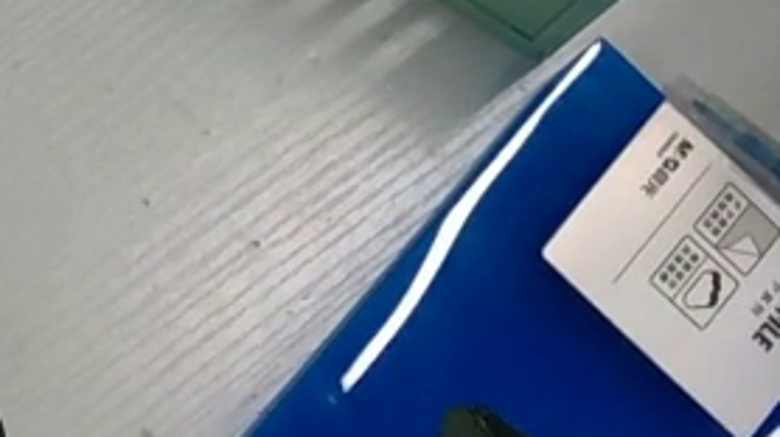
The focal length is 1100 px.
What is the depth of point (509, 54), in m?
0.280
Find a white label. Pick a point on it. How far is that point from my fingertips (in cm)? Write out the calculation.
Where the fingertips would meet: pixel (216, 429), depth ≈ 14.9 cm
White label: pixel (686, 253), depth ≈ 26.5 cm
Forward = object depth - fingertip depth = 26.5 - 14.9 = 11.6 cm
Right of the fingertips ≈ 10.9 cm
Down from the fingertips ≈ -3.0 cm
Distance = sqrt(forward^2 + right^2 + down^2) = sqrt(11.6^2 + 10.9^2 + (-3.0)^2) = 16.2 cm
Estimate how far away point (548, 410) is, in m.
0.263
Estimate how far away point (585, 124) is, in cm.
27.0
